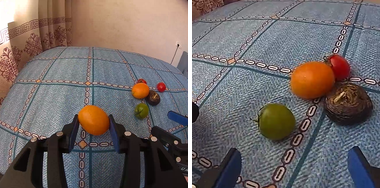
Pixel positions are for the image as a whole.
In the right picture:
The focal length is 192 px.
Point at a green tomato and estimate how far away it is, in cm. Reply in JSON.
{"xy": [276, 121], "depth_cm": 14.7}
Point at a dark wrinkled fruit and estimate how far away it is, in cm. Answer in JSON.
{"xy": [347, 104], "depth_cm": 14.9}
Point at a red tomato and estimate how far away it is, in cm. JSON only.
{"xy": [339, 66], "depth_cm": 18.1}
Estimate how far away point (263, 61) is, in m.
0.232
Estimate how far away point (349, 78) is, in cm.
19.5
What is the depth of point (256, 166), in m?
0.144
